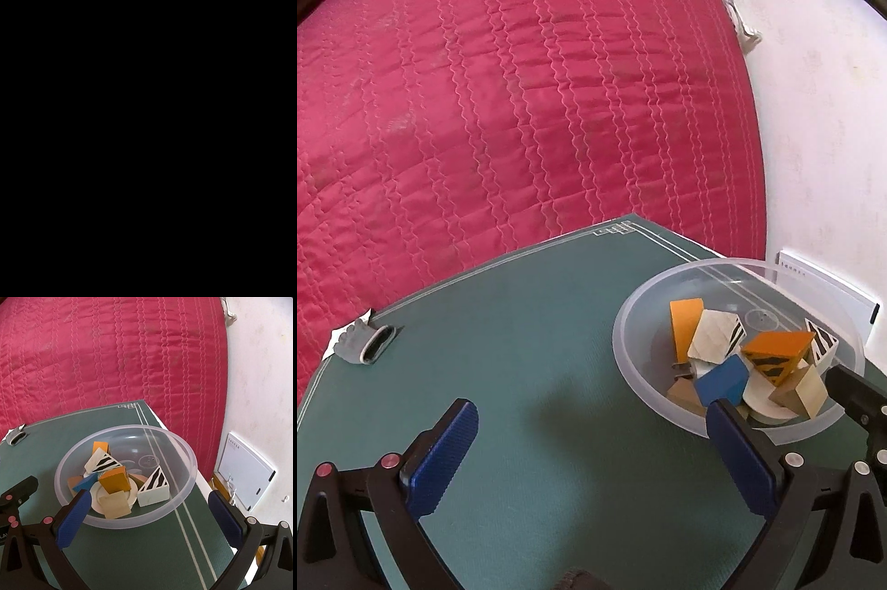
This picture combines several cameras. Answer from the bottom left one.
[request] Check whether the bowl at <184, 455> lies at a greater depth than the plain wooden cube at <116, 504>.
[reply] Yes
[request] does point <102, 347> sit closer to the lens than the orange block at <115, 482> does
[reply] No
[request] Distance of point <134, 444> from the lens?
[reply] About 296 mm
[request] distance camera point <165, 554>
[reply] About 116 mm
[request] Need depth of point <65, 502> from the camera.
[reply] About 139 mm
